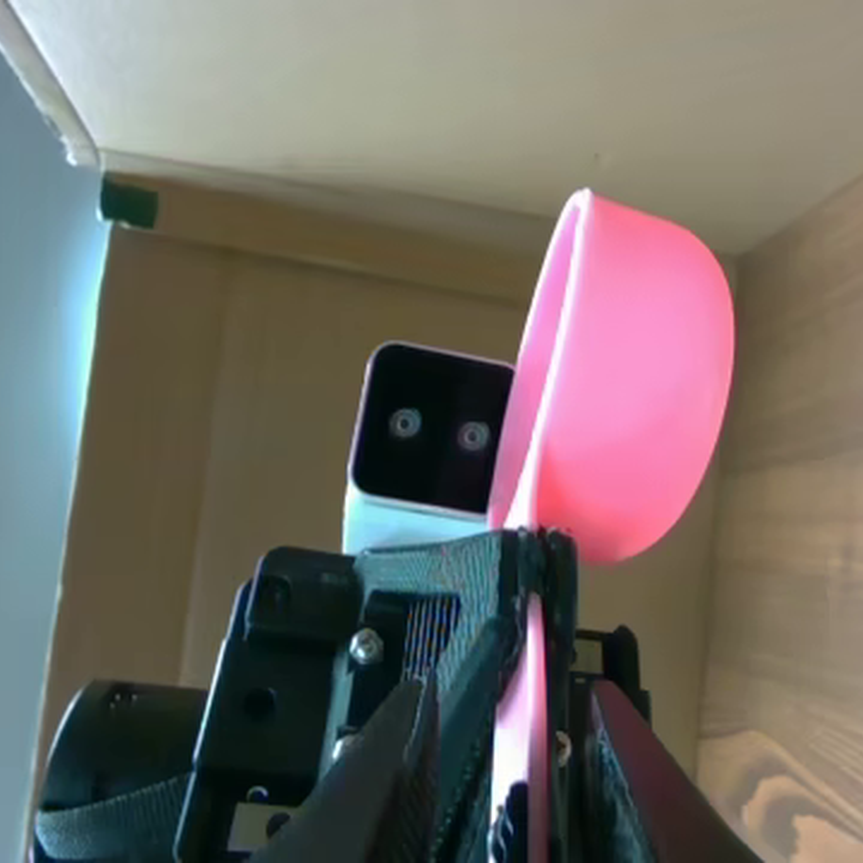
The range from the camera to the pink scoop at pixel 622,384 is 5 inches.
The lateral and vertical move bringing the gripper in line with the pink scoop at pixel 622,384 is 1 inch right and 1 inch up.
